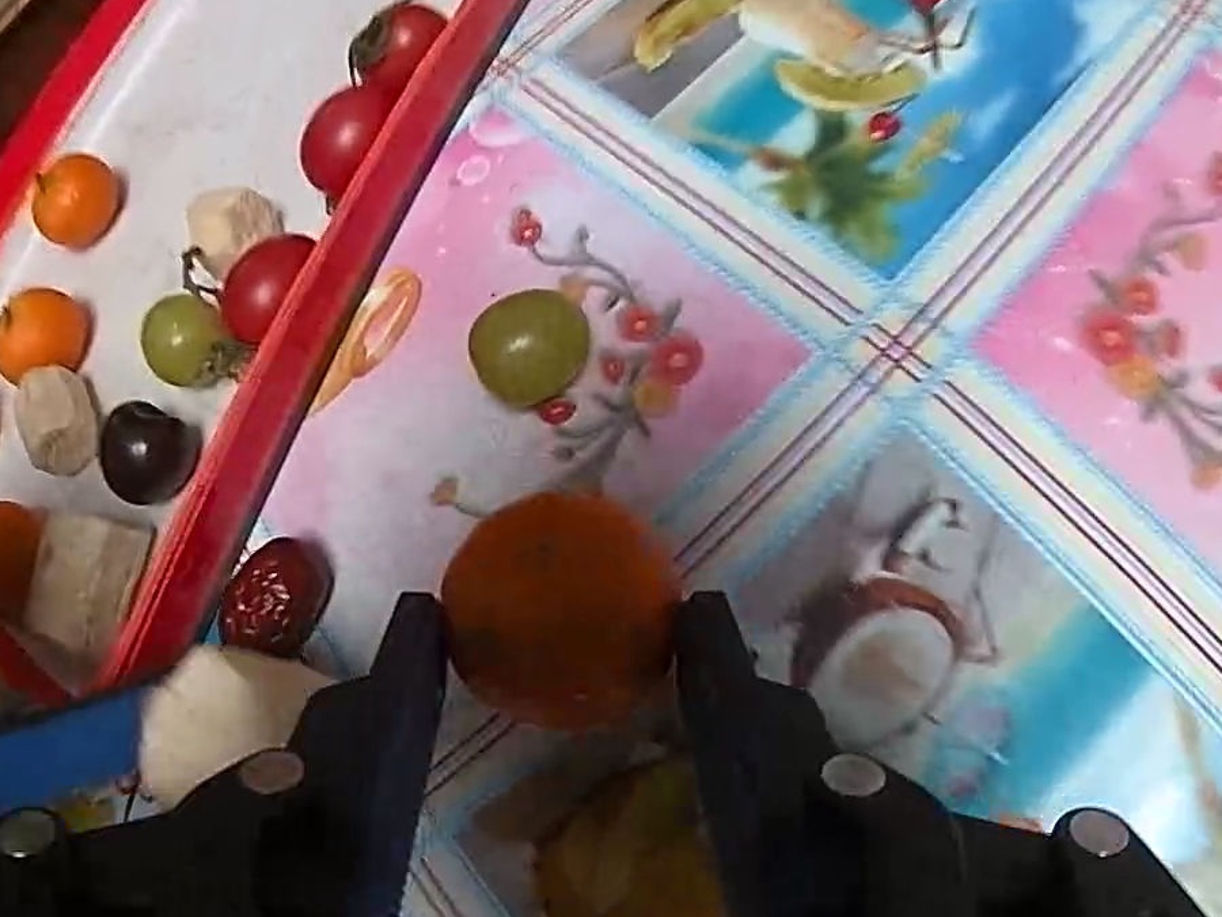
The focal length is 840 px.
1. Tell me the width of the orange @ <561, 595> in the real world.
Approximately 3.2 cm.
2. Between the red tomato @ <260, 283> and the tray, which is further from where the shot was taken?
I think the tray.
